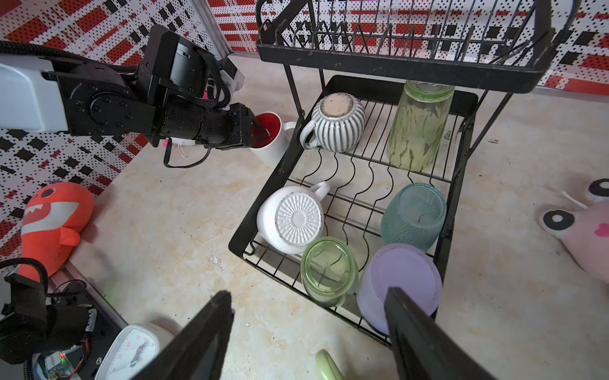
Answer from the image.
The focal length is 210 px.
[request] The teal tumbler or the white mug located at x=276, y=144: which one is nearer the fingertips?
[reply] the teal tumbler
